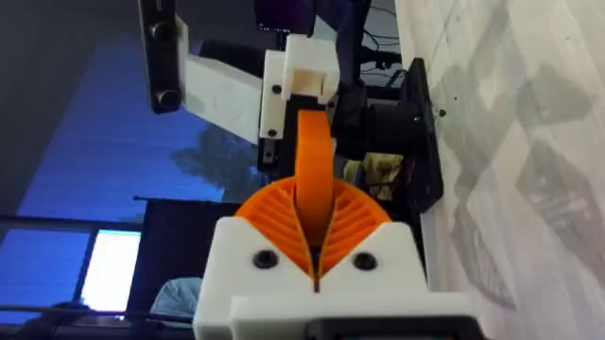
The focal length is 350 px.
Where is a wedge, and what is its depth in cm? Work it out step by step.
Position in the image: (313, 175)
Edge pixels: (295, 178), (334, 178)
Apparent span = 334 - 295 = 39 px
True span ≈ 1.9 cm
Depth = focal length · true span / apparent span = 350 · 1.9 / 39 = 17.1 cm
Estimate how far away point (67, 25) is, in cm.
283.3
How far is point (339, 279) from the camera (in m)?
0.127
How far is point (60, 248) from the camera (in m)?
2.252
